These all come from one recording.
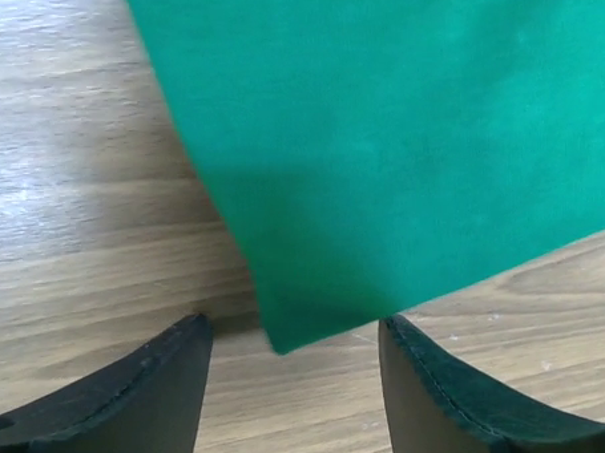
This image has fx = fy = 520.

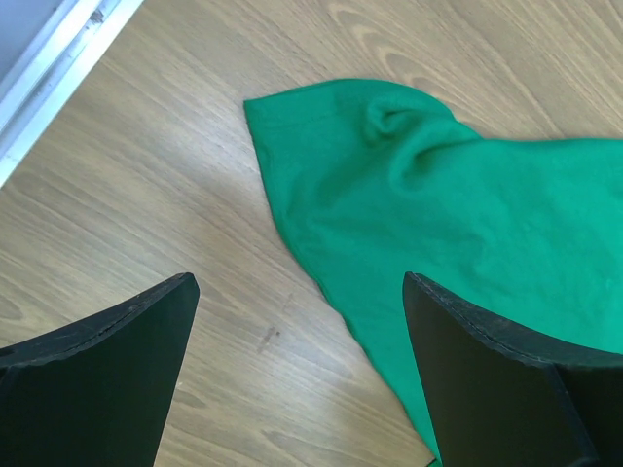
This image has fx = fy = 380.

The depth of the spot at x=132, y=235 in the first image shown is 13.6cm.
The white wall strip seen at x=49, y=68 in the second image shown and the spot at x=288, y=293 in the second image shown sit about 20.8cm from each other.
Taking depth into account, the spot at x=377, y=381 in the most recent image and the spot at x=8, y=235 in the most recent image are 27.9cm apart.
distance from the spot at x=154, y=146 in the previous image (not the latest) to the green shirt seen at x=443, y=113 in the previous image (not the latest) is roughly 7.4cm
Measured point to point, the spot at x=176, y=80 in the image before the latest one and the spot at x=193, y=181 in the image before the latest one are 2.5cm apart.
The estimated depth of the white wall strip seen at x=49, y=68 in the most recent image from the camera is 22.7cm.
